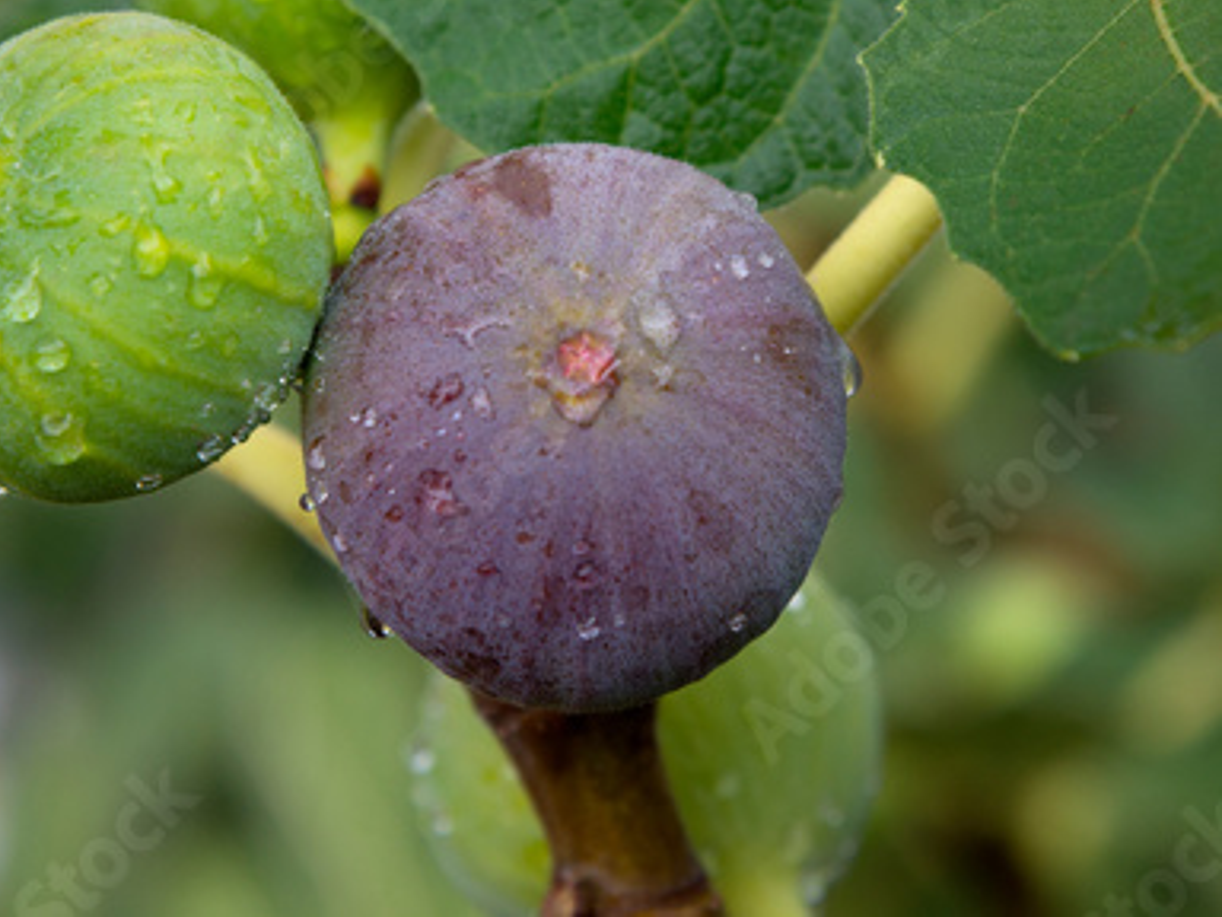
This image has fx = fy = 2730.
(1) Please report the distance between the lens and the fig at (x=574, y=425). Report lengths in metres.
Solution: Around 0.229 m
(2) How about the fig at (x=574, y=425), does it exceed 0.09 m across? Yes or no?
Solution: No
